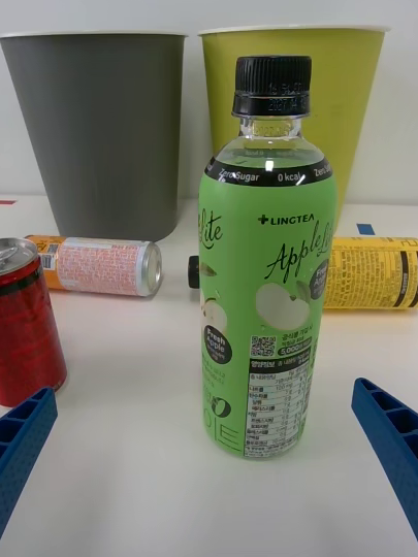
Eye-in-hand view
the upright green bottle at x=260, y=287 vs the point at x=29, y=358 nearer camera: upright green bottle at x=260, y=287
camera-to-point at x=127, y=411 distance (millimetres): 271
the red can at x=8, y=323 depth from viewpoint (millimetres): 235
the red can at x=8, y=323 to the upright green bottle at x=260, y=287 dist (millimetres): 154
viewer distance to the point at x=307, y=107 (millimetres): 160
